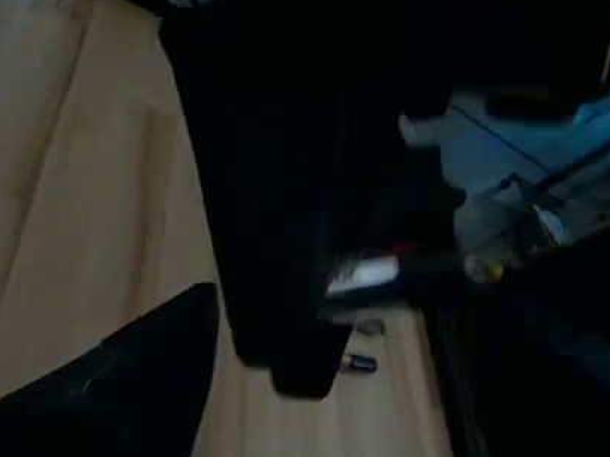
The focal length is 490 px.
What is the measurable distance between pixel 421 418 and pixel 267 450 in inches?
6.77

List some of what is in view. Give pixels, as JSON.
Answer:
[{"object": "held battery", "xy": [364, 271]}]

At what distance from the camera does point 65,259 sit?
0.307 meters

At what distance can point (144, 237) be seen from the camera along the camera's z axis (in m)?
0.353

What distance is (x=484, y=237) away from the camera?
8.768 feet

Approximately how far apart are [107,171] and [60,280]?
9.7 centimetres

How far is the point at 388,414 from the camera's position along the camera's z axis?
0.421m

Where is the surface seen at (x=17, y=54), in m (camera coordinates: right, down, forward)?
(-0.220, -0.133, 0.358)

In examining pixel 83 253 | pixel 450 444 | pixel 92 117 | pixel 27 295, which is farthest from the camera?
pixel 450 444

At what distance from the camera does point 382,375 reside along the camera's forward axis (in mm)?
440

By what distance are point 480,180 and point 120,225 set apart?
2926mm

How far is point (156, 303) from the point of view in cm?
33.3

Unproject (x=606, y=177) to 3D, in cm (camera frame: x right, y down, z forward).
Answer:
(187.3, -31.8, 306.2)

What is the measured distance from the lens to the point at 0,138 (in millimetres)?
319

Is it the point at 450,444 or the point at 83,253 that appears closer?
the point at 83,253

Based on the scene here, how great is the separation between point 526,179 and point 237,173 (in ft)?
11.573

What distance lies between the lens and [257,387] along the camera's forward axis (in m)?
0.352

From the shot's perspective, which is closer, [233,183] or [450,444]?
[233,183]
